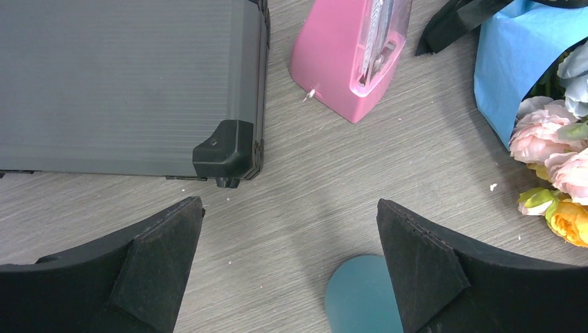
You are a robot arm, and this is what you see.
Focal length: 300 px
[request] From the camera's perspective, if the gripper moves sideways to knock the pink metronome aside, is the gripper side closest to the pink metronome its right or left? Return JSON.
[reply] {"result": "right"}
[request] Which side edge, left or right, would the blue paper wrap at (533, 30) leave the frame through if it took the longest horizontal path out? Return JSON.
[reply] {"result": "left"}
